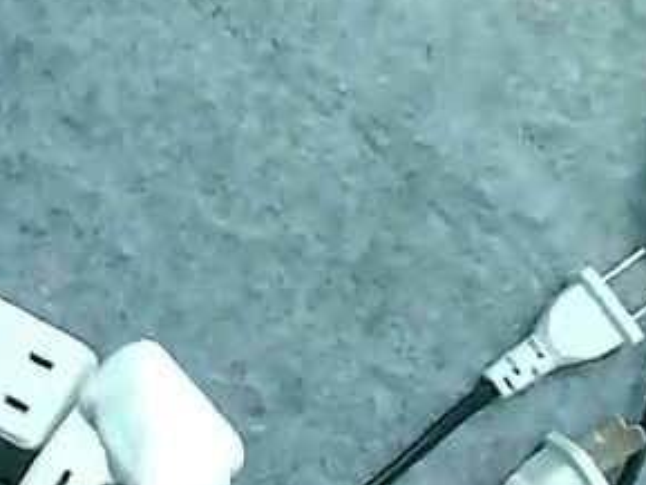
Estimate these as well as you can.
Question: Who's closer to the camera, the white block at (162, 425) or the point at (25, 365)? Answer in a sentence.
Answer: Comparing how far the white block at (162, 425) and the point at (25, 365) are from the camera, the nearer is the white block at (162, 425).

Question: Determine whether the point at (381, 439) is located at a distance greater than 580 millimetres from the camera. Answer yes or no.
Answer: no

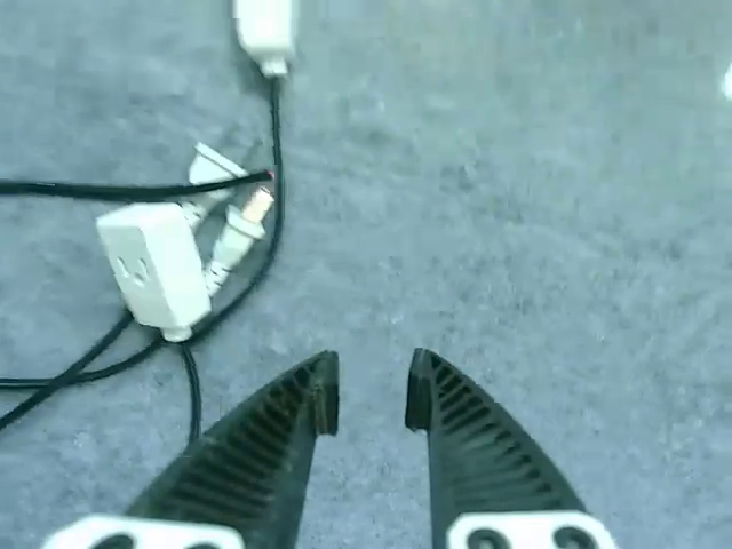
Question: Who's closer to the camera, the point at (415, 212) or the socket at (148, 276)? Answer in a sentence.
Answer: Comparing how far the point at (415, 212) and the socket at (148, 276) are from the camera, the nearer is the socket at (148, 276).

Question: Determine whether the point at (507, 365) is located at a distance greater than 360 millimetres from the camera. Answer yes or no.
Answer: no

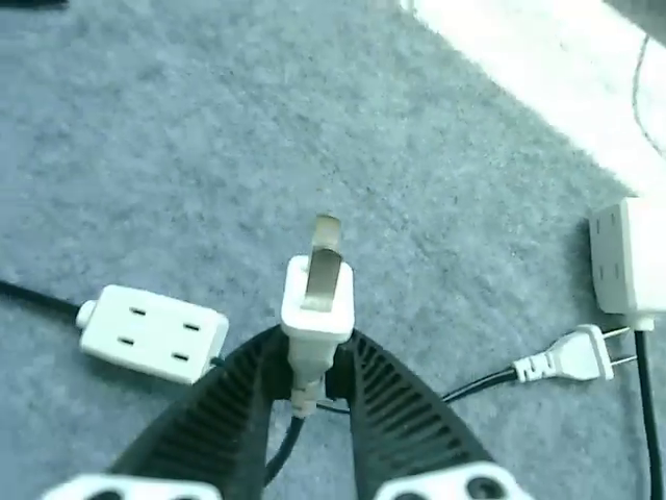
Question: Who's closer to the camera, the white outlet socket block at (154, 331) or the point at (537, 122)? Answer in a sentence.
Answer: Comparing how far the white outlet socket block at (154, 331) and the point at (537, 122) are from the camera, the nearer is the white outlet socket block at (154, 331).

Question: Determine whether the white two-prong plug at (316, 298) is located at a distance greater than 200 millimetres from the camera. Answer yes or no.
Answer: no

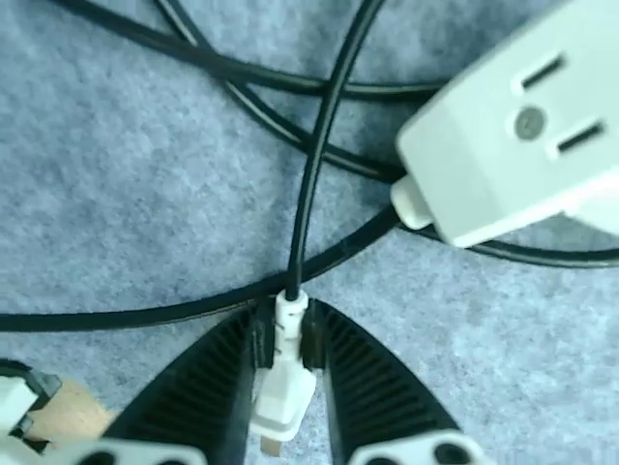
Question: Who's closer to the camera, the white outlet socket at (518, 126) or the point at (167, 354)? Answer in a sentence.
Answer: Comparing how far the white outlet socket at (518, 126) and the point at (167, 354) are from the camera, the nearer is the white outlet socket at (518, 126).

Question: Determine whether the small white two-prong plug at (281, 392) is located at a distance greater than 170 millimetres from the camera. Answer yes or no.
Answer: no

